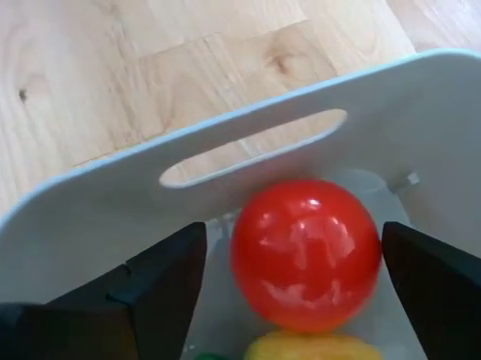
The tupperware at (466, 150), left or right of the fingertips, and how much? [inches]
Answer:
right 2.2
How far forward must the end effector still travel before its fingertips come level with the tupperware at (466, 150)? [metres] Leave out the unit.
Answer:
0.008
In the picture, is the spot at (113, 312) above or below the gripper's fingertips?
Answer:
below
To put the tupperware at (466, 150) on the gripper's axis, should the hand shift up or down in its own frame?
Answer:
up
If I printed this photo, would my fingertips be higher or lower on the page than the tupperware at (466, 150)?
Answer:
lower
